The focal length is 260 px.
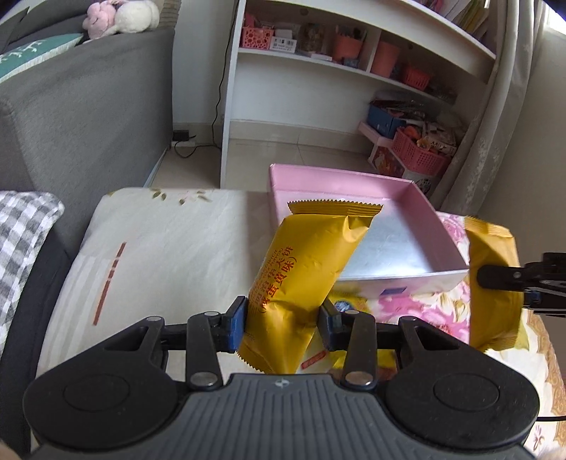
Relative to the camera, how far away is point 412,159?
889mm

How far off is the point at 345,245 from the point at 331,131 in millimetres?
1189

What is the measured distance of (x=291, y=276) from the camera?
5.21 inches

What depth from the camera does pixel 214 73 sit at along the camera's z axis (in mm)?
871

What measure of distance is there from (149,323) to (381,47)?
3.523 feet

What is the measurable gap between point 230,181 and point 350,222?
84.3 centimetres

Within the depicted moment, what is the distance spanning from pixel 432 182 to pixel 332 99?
0.57m

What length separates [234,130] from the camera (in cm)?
111.6

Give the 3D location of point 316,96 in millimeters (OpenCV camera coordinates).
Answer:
(161, -643, 1043)

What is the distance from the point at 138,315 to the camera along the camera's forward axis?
0.734 ft

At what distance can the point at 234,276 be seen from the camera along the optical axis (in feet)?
0.91

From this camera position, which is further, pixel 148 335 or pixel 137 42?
pixel 137 42

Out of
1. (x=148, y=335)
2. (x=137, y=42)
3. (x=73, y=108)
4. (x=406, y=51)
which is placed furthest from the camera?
(x=406, y=51)

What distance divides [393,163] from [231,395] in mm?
1159

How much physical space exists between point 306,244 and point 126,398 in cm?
11.0

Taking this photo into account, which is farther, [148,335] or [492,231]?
[492,231]

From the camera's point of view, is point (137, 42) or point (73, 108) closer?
point (73, 108)

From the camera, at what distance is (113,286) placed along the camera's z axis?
236mm

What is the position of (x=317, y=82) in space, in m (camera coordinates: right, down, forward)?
(0.160, -0.683, 0.990)

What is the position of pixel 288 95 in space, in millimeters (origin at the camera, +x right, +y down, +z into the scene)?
(36, -635, 1030)

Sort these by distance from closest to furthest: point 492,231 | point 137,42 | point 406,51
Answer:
point 492,231
point 137,42
point 406,51

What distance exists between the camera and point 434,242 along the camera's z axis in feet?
1.16

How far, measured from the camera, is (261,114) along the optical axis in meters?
1.09
